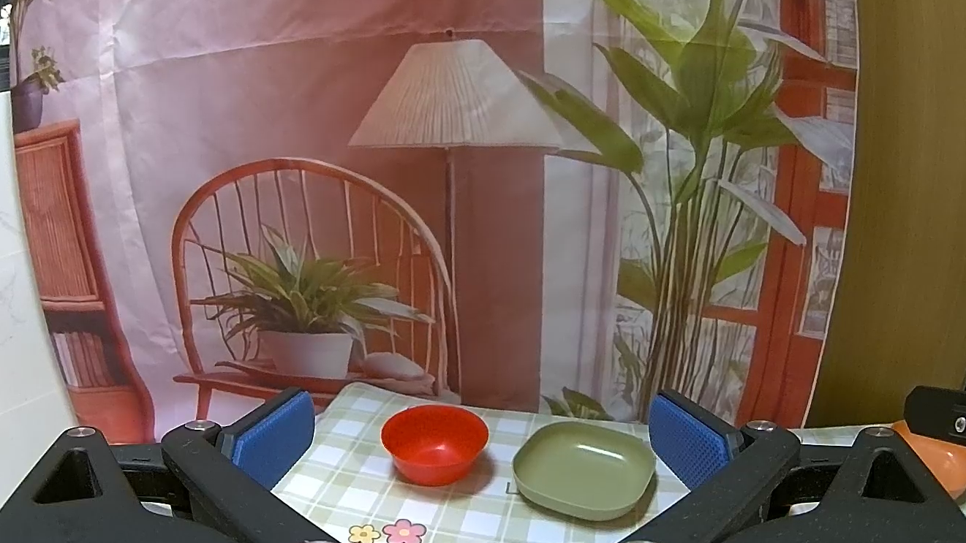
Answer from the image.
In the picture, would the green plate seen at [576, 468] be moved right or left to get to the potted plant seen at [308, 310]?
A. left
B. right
A
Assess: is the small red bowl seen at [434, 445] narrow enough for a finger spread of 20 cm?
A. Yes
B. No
A
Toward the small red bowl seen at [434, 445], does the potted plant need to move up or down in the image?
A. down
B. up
A
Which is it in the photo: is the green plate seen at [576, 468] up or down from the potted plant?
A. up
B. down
B
